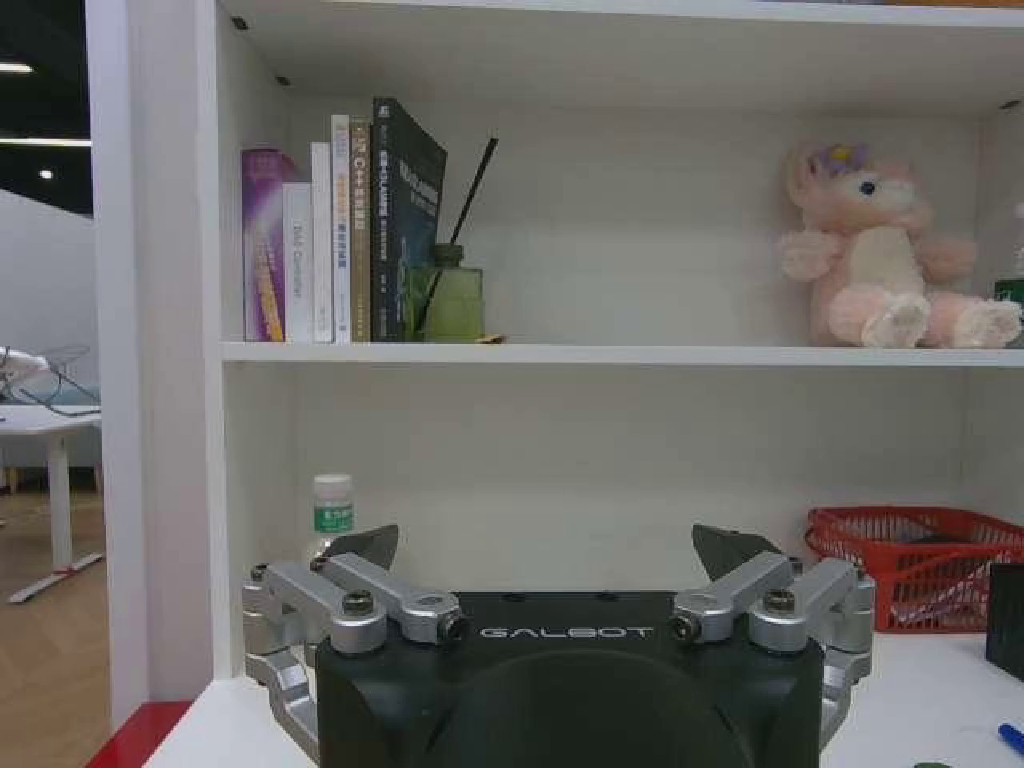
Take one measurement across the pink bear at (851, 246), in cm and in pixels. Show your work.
Physical size: about 24.8 cm
Edge pixels: (780, 246), (975, 246)
Apparent size = 975 - 780 = 195 px
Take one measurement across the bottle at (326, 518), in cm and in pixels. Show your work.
Physical size: about 4.1 cm
Edge pixels: (312, 516), (352, 522)
Apparent size = sqrt((352 - 312)^2 + (522 - 516)^2) = 40 px
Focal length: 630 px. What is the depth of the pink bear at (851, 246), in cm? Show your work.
Depth = focal length * physical size / apparent size = 630 * 24.8 / 195 = 80.1 cm
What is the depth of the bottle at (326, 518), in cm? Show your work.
Depth = focal length * physical size / apparent size = 630 * 4.1 / 40 = 64.6 cm
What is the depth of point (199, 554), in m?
0.837
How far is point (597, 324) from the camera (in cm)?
87.4
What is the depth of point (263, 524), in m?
0.733
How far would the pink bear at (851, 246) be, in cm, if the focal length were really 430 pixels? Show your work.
Depth = focal length * physical size / apparent size = 430 * 24.8 / 195 = 54.7 cm
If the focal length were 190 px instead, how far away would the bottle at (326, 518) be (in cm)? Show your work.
Depth = focal length * physical size / apparent size = 190 * 4.1 / 40 = 19.5 cm
